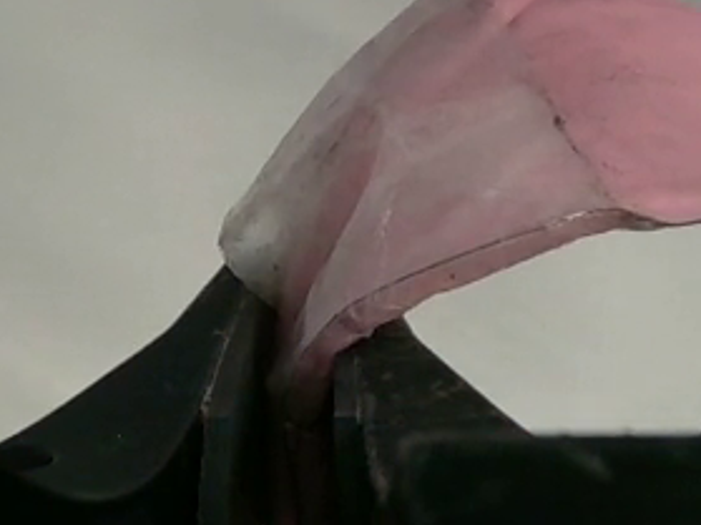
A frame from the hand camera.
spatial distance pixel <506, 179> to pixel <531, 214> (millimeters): 5
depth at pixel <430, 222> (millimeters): 106
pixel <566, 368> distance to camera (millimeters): 427
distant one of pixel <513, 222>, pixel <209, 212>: pixel <209, 212>
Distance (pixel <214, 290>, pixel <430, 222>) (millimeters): 34
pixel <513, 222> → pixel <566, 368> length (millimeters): 336
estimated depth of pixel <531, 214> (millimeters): 103
